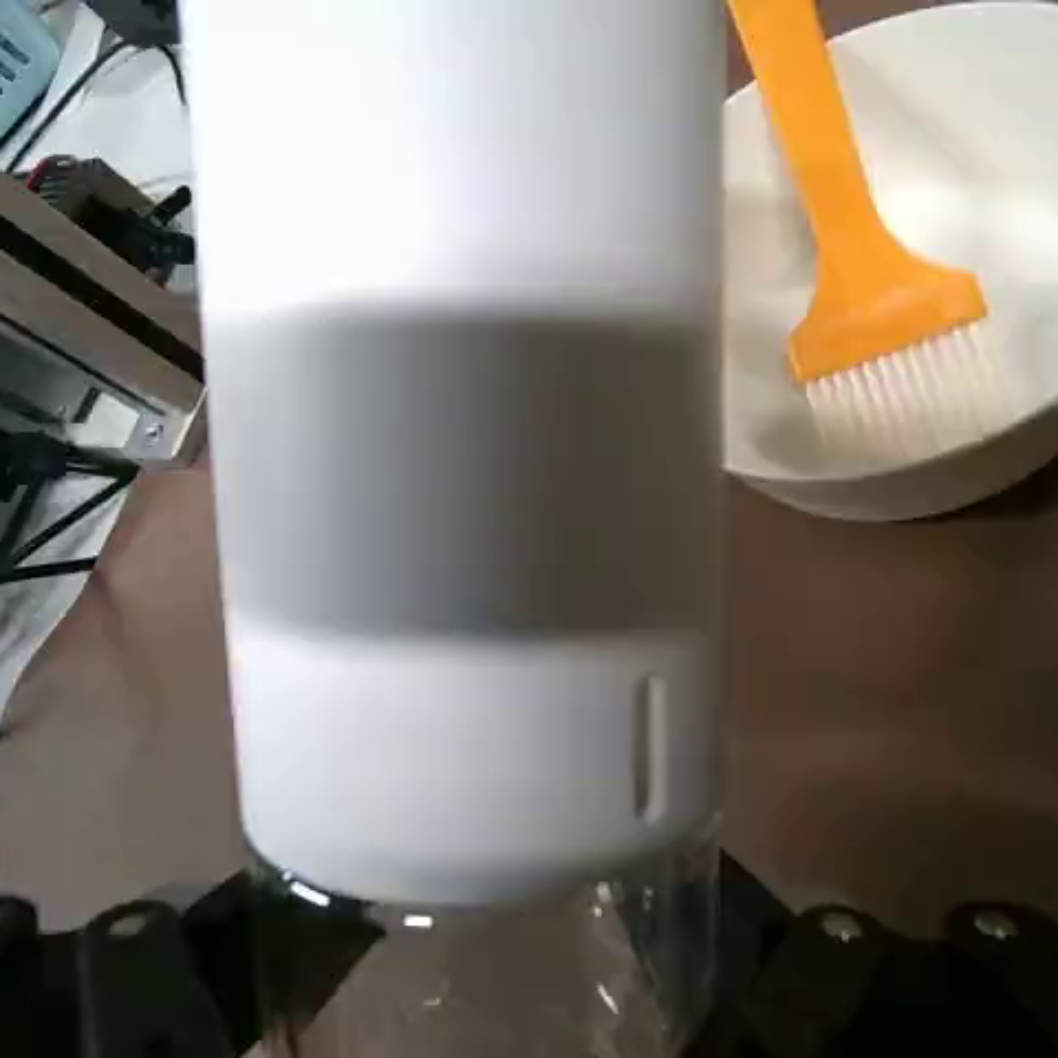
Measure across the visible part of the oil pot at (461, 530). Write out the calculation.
Actual size ≈ 5.3 cm
Opposite edges: (219, 529), (717, 529)
Apparent size = 717 - 219 = 498 px
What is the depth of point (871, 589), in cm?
19.2
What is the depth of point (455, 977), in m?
0.093
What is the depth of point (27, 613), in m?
0.373
